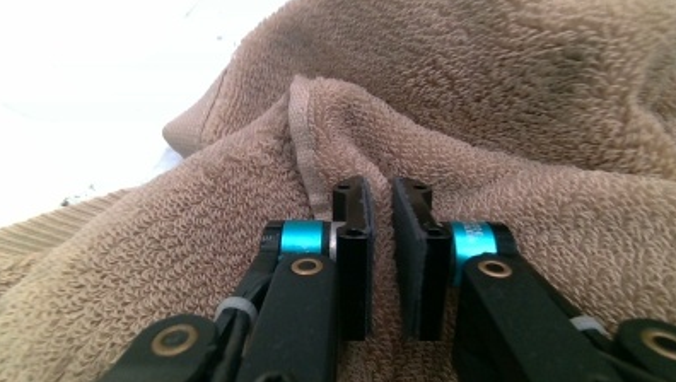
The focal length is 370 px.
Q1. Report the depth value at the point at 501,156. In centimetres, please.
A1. 11.1

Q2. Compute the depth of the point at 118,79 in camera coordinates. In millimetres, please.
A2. 145

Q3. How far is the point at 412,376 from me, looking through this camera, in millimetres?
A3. 91

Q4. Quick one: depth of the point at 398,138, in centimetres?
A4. 10.8

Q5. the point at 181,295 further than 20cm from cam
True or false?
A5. False.

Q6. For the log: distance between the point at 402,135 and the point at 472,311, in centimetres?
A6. 5.7

